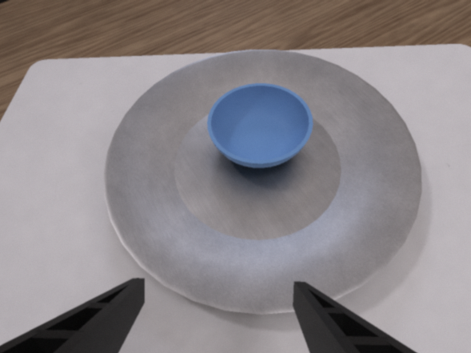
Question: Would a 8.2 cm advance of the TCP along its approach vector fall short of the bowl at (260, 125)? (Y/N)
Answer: Y

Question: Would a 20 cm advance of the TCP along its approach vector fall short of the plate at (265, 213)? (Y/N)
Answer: N

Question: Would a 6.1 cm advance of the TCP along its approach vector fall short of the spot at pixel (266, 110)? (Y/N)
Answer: Y

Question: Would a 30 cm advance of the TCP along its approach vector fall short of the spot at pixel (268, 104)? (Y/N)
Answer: N

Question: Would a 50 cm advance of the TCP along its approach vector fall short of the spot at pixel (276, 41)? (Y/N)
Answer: N

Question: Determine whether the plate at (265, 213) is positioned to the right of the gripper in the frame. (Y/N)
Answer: Y

